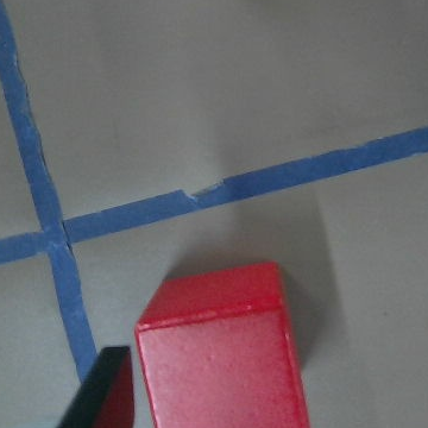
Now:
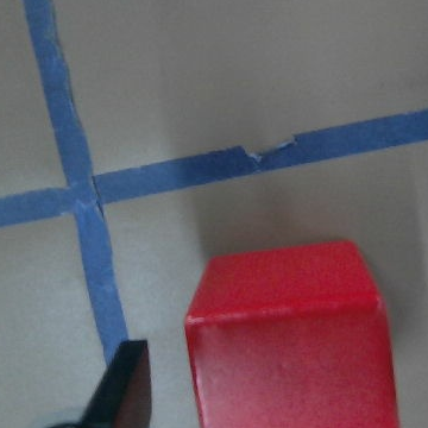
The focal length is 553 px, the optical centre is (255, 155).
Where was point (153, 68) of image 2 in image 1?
[108, 132]
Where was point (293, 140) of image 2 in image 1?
[222, 183]
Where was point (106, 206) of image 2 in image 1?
[74, 245]
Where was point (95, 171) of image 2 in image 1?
[64, 217]
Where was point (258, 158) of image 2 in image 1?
[195, 199]
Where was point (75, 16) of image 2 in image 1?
[44, 93]
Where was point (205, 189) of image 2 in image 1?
[154, 227]
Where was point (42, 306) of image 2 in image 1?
[23, 332]
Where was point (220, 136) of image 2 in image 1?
[164, 183]
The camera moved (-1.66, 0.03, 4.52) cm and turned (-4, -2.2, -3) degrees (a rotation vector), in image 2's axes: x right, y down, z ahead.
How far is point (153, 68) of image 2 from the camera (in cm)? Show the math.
Match in image 1: (108, 132)
Lens distortion: small
Corrected for the turn = (108, 132) rotated by (4, 2.2, 3) degrees = (132, 86)
Shift in x = 132 - 153 = -21 px
Pixels from centre = 132 - 255 = -123 px
Depth = (focal length * move right - pixels from centre * move ahead) / shift = (553 * (-1.66) - (-123) * 4.52) / (-21) = (-917.98 - (-555.96)) / (-21) = -362.02 / (-21) = 17.2 cm
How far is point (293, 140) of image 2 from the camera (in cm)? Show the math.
Match in image 1: (222, 183)
Lens distortion: small
Corrected for the turn = (222, 183) rotated by (4, 2.2, 3) degrees = (243, 143)
Shift in x = 243 - 293 = -50 px
Pixels from centre = 243 - 255 = -12 px
Depth = (focal length * move right - pixels from centre * move ahead) / shift = (553 * (-1.66) - (-12) * 4.52) / (-50) = (-917.98 - (-54.24)) / (-50) = -863.74 / (-50) = 17.3 cm
